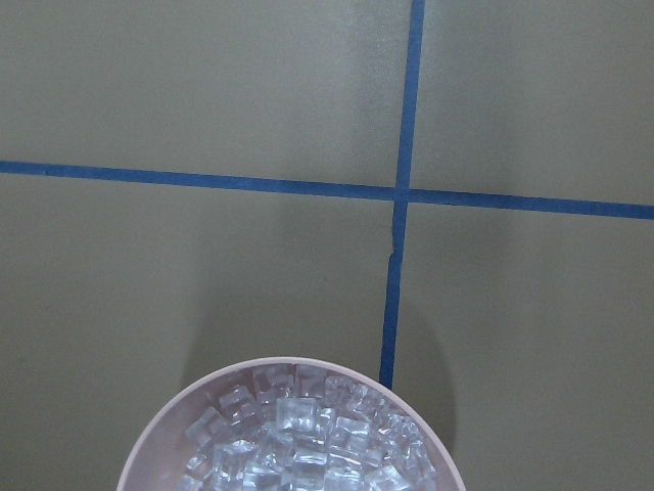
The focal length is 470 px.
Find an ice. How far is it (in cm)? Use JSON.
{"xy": [296, 413], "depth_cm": 28.6}
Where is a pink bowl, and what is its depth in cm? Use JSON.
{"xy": [161, 450], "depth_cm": 29.1}
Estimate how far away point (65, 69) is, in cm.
38.9
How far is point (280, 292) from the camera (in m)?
0.36
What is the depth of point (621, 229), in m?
0.34
